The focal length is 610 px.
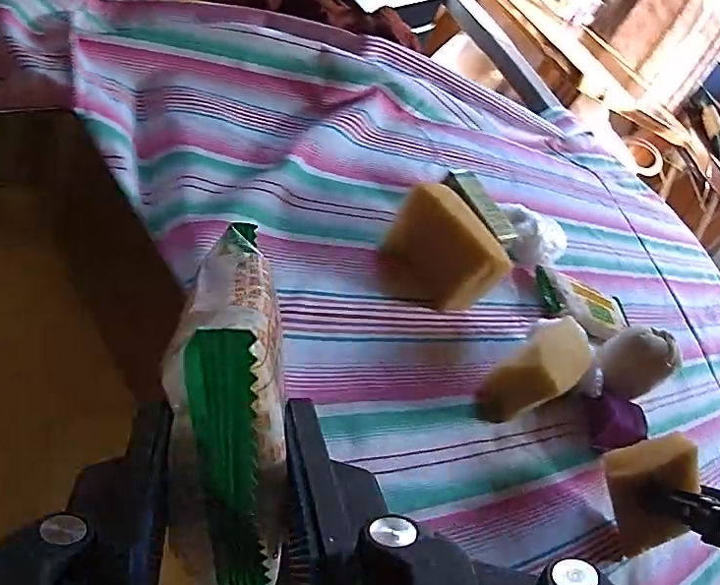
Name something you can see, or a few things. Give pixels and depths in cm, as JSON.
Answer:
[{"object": "striped worktop", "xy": [326, 158], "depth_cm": 43.6}, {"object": "green-edged snack packet", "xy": [227, 355], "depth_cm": 9.7}]

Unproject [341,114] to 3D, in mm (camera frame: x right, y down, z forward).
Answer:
(-11, -139, 461)

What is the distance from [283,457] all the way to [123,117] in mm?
321

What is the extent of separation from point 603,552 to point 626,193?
580 millimetres

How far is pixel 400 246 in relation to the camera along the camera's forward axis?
1.349 ft

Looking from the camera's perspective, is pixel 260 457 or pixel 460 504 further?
pixel 460 504

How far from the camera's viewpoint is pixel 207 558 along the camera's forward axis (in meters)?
0.101

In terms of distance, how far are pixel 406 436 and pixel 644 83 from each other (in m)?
1.635

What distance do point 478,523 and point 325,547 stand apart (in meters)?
0.252

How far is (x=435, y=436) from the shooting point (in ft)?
1.087

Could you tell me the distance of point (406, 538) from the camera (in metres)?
0.083

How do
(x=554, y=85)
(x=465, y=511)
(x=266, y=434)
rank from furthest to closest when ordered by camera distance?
(x=554, y=85) > (x=465, y=511) > (x=266, y=434)

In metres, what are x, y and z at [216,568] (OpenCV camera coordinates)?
(-0.024, 0.051, 0.101)

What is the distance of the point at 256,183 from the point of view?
365mm

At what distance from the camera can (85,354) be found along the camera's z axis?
248 millimetres

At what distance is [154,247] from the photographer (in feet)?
0.765

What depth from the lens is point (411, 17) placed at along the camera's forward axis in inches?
42.01

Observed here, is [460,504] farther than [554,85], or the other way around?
[554,85]
